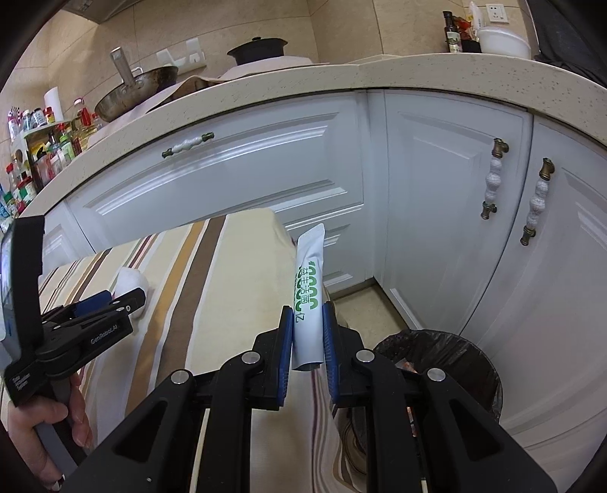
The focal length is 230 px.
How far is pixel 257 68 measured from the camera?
462mm

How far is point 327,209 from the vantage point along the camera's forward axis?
0.620 m

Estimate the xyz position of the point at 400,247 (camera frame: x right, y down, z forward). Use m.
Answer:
(0.251, -0.021, 0.595)

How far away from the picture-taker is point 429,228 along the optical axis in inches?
17.39

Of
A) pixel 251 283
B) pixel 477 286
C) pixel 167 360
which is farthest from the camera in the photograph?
pixel 477 286

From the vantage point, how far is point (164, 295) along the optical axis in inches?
8.96

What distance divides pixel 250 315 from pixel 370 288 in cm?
79.4

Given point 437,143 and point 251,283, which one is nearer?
point 251,283

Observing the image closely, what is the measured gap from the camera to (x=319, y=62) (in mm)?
795

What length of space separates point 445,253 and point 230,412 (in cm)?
47.1

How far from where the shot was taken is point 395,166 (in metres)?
0.484

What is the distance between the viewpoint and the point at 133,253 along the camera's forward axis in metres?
0.324

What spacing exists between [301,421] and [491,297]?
0.373m

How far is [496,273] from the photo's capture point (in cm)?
28.8

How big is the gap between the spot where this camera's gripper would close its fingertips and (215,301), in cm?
12.3

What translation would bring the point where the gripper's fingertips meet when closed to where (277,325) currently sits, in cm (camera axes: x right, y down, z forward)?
(-2.4, 2.0, 5.3)

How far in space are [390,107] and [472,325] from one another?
0.485 m

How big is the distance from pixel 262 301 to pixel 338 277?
60.8cm

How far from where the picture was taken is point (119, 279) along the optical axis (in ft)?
0.673

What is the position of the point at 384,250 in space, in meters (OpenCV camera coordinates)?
(0.242, -0.013, 0.696)

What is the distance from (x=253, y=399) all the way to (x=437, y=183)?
1.439ft

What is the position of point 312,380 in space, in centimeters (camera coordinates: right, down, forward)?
(0.5, 10.3, 17.1)

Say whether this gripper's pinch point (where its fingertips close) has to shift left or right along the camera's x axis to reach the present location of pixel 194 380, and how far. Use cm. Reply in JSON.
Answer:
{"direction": "left", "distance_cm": 4.0}

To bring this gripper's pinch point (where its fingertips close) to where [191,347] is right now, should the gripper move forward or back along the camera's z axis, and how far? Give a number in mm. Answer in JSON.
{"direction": "forward", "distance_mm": 43}

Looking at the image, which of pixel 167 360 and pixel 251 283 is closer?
pixel 167 360

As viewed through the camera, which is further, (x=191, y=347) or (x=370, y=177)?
(x=370, y=177)

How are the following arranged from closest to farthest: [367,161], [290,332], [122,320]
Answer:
[290,332] → [122,320] → [367,161]
